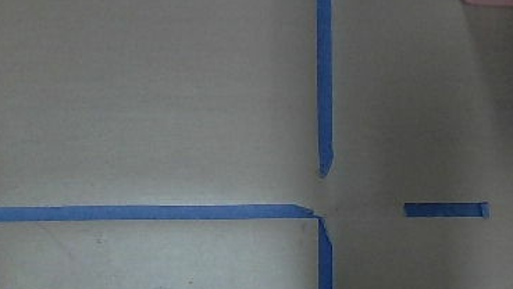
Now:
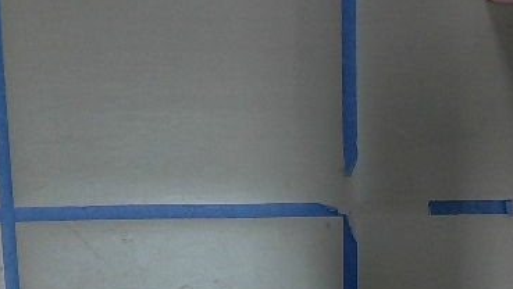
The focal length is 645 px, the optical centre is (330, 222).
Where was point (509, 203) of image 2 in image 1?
[485, 206]
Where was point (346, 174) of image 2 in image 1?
[322, 176]
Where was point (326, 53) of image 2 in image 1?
[301, 54]
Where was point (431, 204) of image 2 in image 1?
[407, 207]
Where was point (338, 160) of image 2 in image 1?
[314, 162]
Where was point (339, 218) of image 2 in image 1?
[315, 220]
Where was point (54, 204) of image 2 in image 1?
[29, 205]
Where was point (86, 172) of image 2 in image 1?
[61, 173]
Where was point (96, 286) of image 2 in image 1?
[70, 288]
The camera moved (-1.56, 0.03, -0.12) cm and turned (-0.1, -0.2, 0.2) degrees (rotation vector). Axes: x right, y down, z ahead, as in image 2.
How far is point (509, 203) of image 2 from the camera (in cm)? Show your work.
In image 1: (485, 206)
Lens distortion: small
Without the rotation = (485, 206) rotated by (0.1, 0.2, -0.2) degrees = (487, 204)
Disparity in x = 487 − 509 = -22 px
Pixels from centre = 487 − 330 = 157 px
Depth = (focal length × move right − pixels from centre × move ahead) ÷ disparity = (645 × (-1.56) − 157 × (-0.12)) ÷ (-22) = (-1006.2 − (-18.84)) ÷ (-22) = -987.36 ÷ (-22) = 44.9 cm
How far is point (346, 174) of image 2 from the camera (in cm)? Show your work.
In image 1: (322, 176)
Lens distortion: small
Without the rotation = (322, 176) rotated by (0.1, 0.2, -0.2) degrees = (324, 175)
Disparity in x = 324 − 346 = -22 px
Pixels from centre = 324 − 330 = -6 px
Depth = (focal length × move right − pixels from centre × move ahead) ÷ disparity = (645 × (-1.56) − (-6) × (-0.12)) ÷ (-22) = (-1006.2 − 0.72) ÷ (-22) = -1006.92 ÷ (-22) = 45.8 cm
